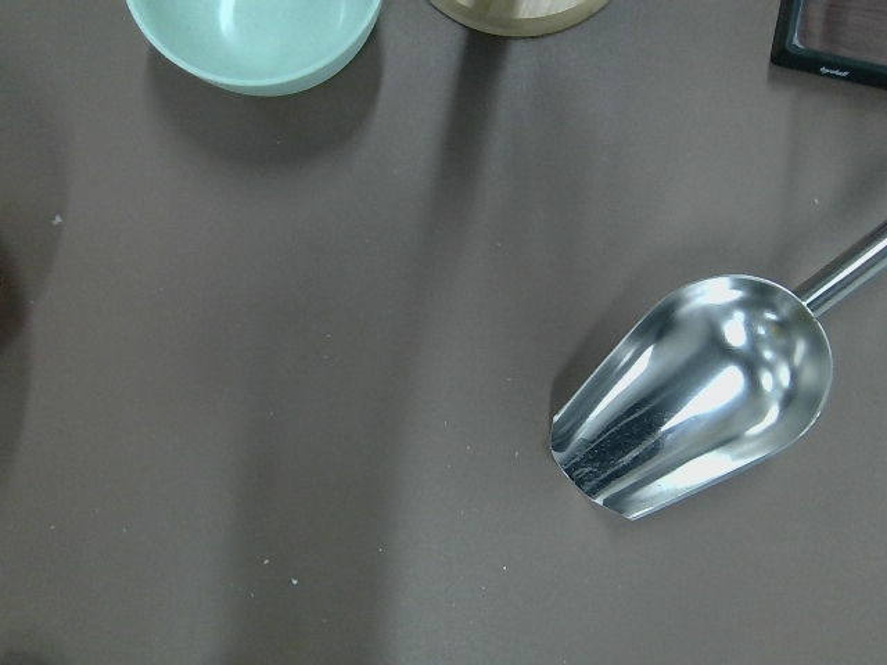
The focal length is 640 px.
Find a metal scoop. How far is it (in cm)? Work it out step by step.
Location: (718, 380)
Edge pixels: (693, 283), (774, 452)
Apparent span = √((774 - 693)² + (452 - 283)²) = 187 px
True span ≈ 9.9 cm
Depth = focal length · true span / apparent span = 640 · 9.9 / 187 = 33.9 cm
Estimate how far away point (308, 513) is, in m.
0.361
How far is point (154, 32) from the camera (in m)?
0.321
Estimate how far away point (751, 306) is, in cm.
33.5
